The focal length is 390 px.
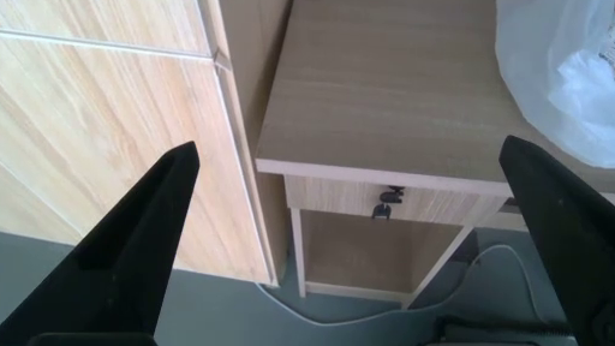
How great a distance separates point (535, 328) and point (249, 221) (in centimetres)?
83.6

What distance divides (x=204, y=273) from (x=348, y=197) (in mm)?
715

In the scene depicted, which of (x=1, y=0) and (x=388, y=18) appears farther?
(x=388, y=18)

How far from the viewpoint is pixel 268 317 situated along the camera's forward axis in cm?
105.5

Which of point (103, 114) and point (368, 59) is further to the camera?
point (368, 59)

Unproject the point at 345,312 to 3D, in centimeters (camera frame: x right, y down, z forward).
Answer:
(9.9, 37.2, 106.1)

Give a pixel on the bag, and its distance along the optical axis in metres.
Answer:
[577, 54], 0.367 metres

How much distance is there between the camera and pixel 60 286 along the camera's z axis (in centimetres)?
7.7

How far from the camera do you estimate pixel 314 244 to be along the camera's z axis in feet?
3.368

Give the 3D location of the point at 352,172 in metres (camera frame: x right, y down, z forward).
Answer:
(0.051, 0.000, 0.461)

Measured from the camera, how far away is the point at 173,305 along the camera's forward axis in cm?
107.2

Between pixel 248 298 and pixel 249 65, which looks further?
pixel 248 298

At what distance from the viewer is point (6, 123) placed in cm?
57.1

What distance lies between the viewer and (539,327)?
1.041m

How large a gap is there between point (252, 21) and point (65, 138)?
1.090 ft

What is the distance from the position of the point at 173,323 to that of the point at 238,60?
2.767ft

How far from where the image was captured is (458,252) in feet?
3.772

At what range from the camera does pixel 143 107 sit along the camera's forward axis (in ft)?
1.586
